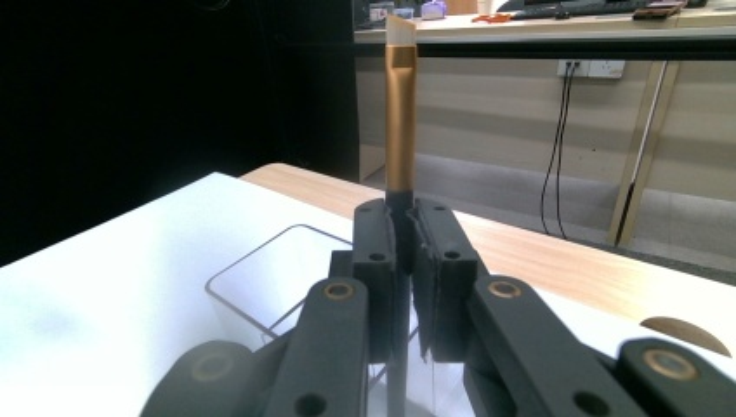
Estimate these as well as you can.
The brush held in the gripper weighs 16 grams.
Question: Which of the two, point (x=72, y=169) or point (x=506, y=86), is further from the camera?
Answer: I'd go with point (x=506, y=86).

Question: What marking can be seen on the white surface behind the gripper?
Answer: Thin dark outlines with rounded corners

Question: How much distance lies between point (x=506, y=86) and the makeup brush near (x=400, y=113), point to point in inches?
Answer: That's roughly 53.2 inches.

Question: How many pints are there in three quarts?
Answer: There are six pints in three quarts.

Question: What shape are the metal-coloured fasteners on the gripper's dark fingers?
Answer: They are round.

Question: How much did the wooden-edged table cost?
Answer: The photo doesn't show what the table cost, so I can't tell.

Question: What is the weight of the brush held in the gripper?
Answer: The brush weighs 16 grams.

